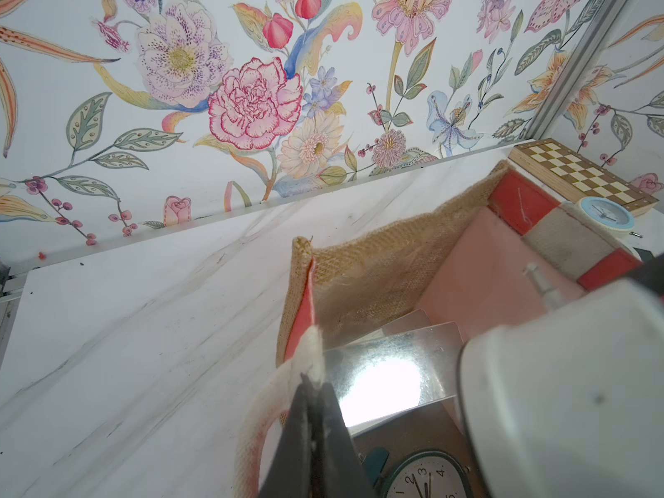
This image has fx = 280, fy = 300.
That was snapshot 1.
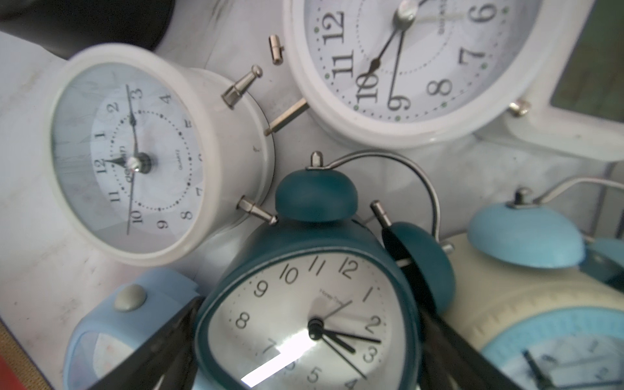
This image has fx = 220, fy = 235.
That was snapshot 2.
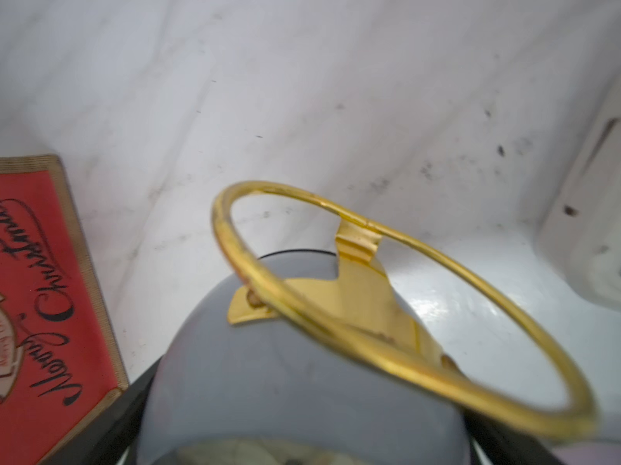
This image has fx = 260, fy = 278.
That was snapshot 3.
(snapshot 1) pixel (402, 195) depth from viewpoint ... 56.3 cm
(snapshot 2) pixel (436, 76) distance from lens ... 7.5 cm
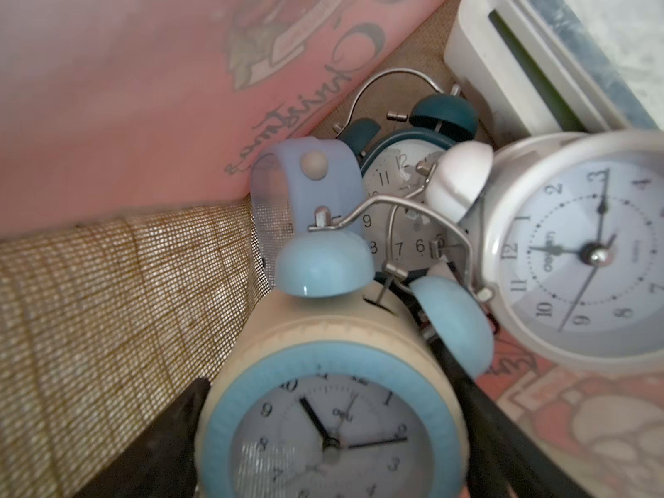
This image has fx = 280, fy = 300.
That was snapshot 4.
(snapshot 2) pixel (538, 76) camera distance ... 8.0 cm
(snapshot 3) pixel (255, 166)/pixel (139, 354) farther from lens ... pixel (139, 354)
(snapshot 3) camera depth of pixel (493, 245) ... 13.5 cm
